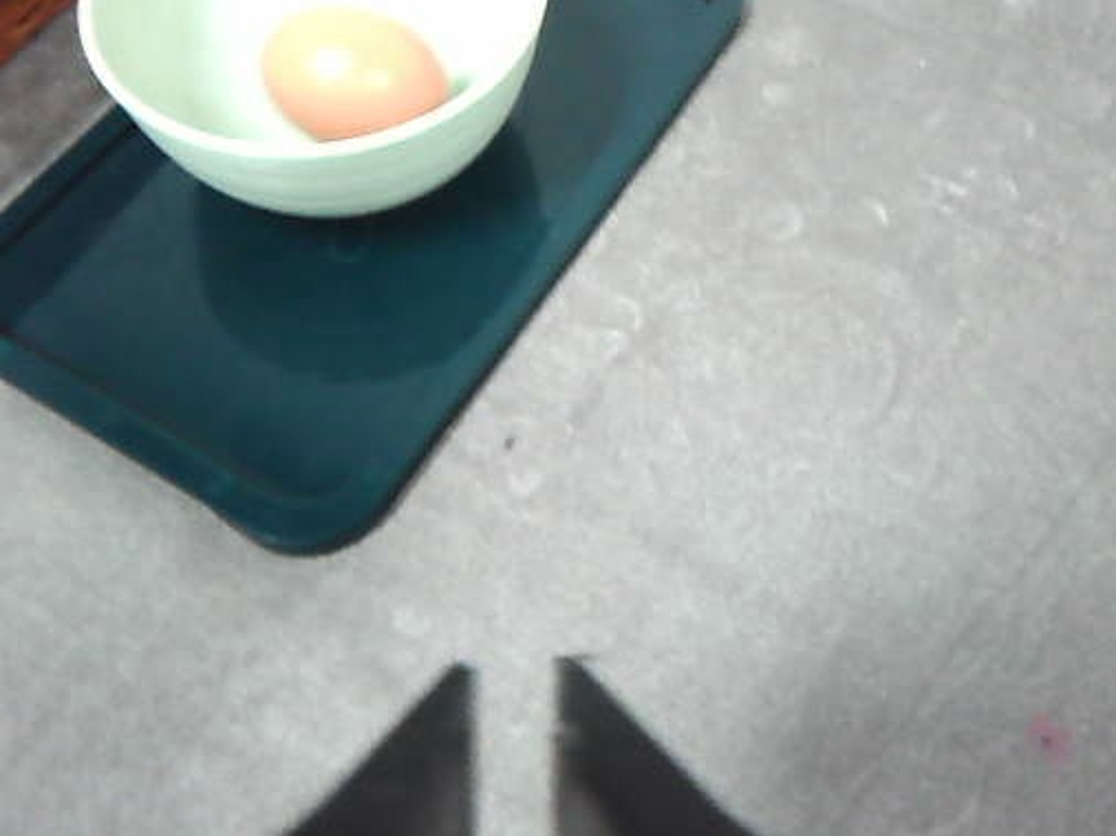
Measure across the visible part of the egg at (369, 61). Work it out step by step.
Actual size ~ 4.8 cm
Opposite edges: (271, 94), (424, 43)
Size in the image = sqrt((424 - 271)**2 + (94 - 43)**2) = 161 px
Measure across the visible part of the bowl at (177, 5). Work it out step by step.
Actual size ~ 11.4 cm
Opposite edges: (93, 71), (526, 71)
Size in the image = 526 - 93 = 433 px
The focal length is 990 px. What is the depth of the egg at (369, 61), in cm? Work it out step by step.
Depth = focal length * actual size / size in the image = 990 * 4.8 / 161 = 29.5 cm
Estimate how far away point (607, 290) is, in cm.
31.1
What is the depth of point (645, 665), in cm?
26.0
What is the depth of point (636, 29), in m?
0.35
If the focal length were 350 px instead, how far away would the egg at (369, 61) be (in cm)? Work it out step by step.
Depth = focal length * actual size / size in the image = 350 * 4.8 / 161 = 10.4 cm
